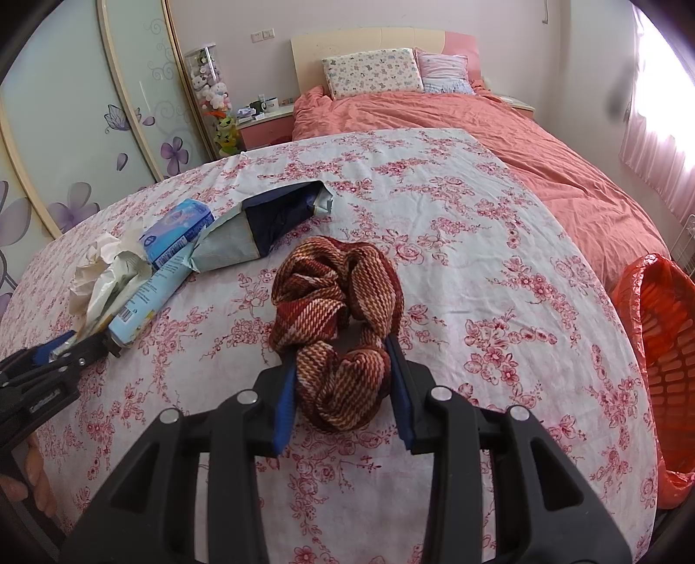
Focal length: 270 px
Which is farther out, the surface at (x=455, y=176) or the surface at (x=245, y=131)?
The surface at (x=245, y=131), I'd say.
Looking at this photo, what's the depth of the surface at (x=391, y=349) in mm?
About 102 mm from the camera.
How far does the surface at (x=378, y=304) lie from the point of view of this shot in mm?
It's about 115 mm away.
